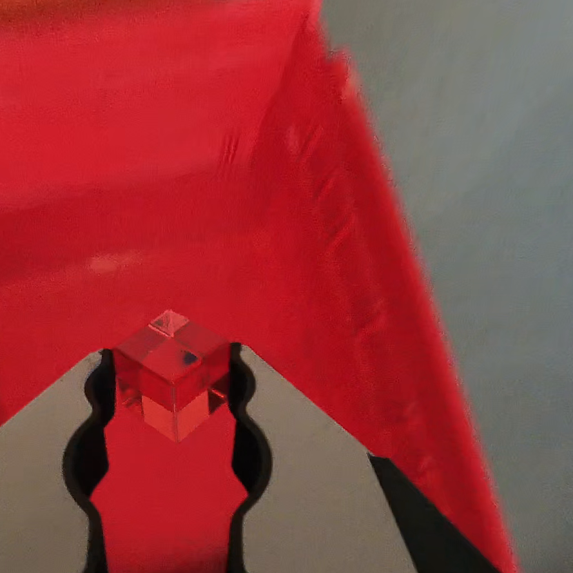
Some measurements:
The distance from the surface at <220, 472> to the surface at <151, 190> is 0.171 metres.
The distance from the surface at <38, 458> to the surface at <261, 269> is 0.241 metres.
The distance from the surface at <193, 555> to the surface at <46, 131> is 0.232 metres.
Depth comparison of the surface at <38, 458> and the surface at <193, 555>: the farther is the surface at <193, 555>.
